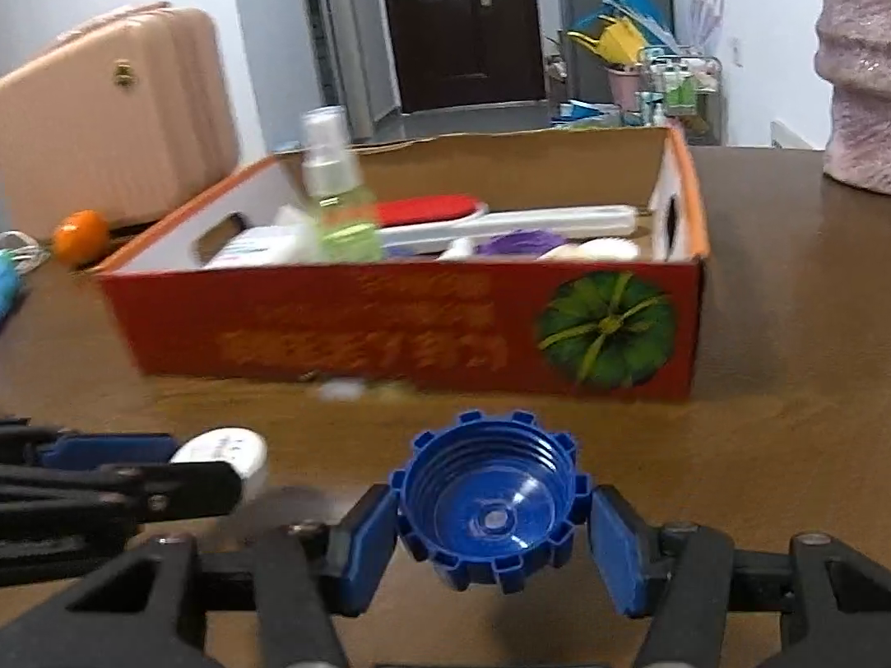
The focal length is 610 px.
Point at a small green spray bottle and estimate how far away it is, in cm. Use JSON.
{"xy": [343, 201], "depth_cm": 28.4}
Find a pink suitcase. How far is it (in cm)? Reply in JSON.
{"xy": [114, 123], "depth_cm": 52.9}
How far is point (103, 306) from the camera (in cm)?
44.9
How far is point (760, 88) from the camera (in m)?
1.46
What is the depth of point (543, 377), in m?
0.27
